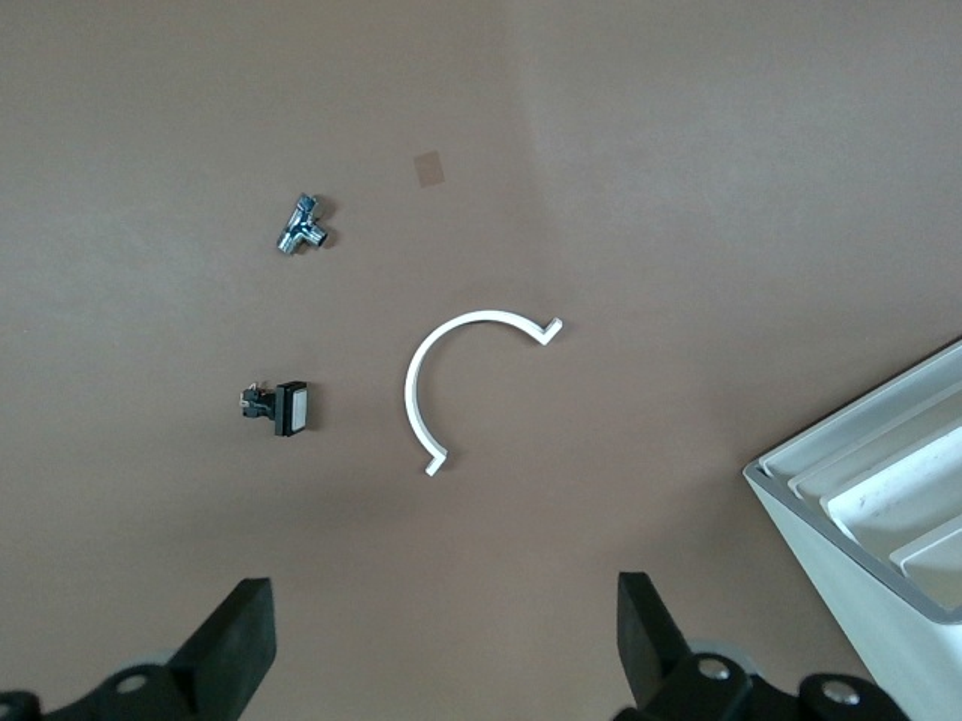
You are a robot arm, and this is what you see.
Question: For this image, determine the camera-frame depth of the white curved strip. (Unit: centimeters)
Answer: That's 56.3 centimeters.

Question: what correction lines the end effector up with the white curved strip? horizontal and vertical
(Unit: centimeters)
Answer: The offset is 0.7 centimeters to the right and 7.6 centimeters up.

